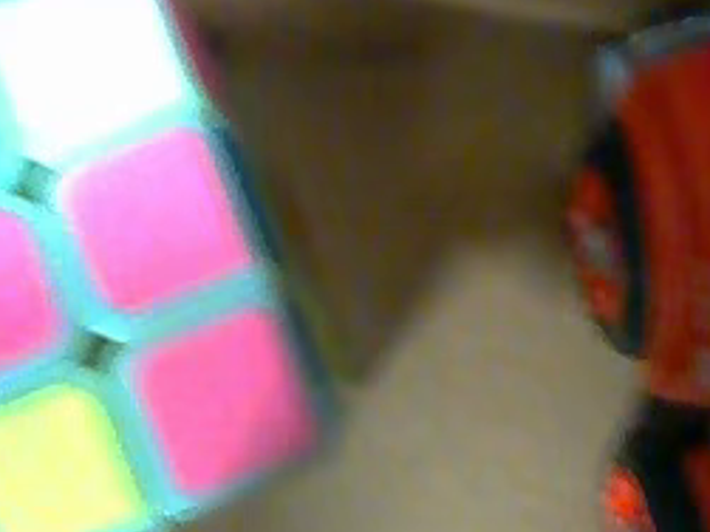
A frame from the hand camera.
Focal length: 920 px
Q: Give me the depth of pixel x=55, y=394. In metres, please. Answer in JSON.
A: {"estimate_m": 0.092}
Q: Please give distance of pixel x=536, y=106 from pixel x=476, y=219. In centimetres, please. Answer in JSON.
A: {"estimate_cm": 2.0}
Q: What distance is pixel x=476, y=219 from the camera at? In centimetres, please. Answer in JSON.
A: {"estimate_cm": 14.6}
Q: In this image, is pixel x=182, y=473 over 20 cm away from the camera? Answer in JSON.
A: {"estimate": false}
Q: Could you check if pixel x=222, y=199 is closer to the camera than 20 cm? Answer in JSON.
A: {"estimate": true}
